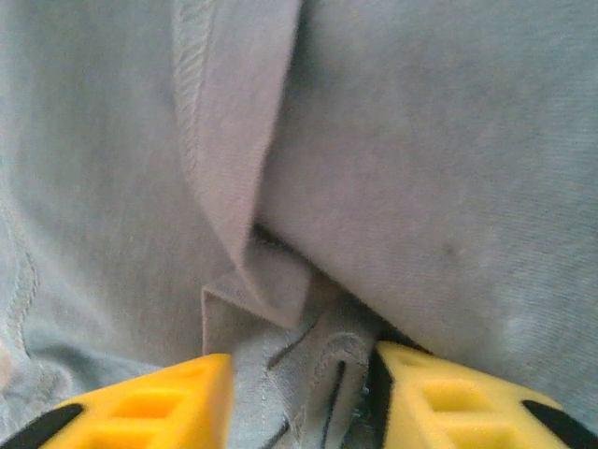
**Between point (136, 367) and point (114, 203), what's the distance?
(a) 3.4 cm
(b) 5.1 cm
(c) 7.5 cm
(d) 11.1 cm**
(b)

**What is the depth value of point (15, 309)?
(a) 22.8 cm
(b) 10.6 cm**
(b)

**From the camera's point of view, is point (114, 203) or point (449, 391) farther away?
(a) point (449, 391)
(b) point (114, 203)**
(b)

**For this image, determine the depth of point (219, 314).
(a) 16.7 cm
(b) 8.6 cm**
(b)

**Who's closer to the camera, point (136, 367) or point (243, 323)?
(a) point (136, 367)
(b) point (243, 323)**
(b)

